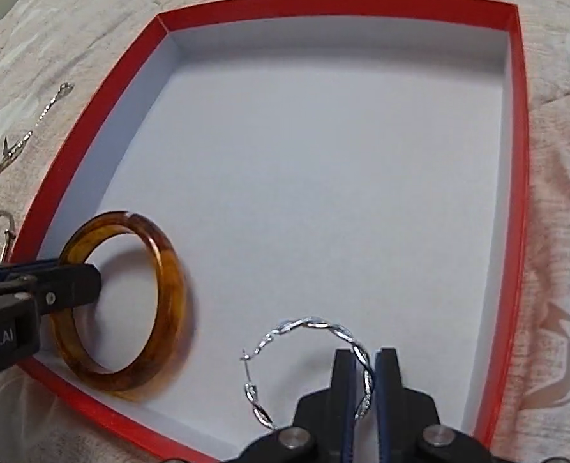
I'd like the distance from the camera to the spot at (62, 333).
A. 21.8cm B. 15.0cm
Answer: B.
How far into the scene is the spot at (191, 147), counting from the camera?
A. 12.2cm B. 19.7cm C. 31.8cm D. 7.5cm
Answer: B.
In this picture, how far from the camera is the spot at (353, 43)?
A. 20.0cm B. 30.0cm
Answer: A.
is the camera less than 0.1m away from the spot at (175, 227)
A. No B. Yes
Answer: A.
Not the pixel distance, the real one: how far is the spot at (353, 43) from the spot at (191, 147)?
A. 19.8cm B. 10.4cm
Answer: B.
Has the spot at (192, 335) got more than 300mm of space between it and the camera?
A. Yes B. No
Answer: B.
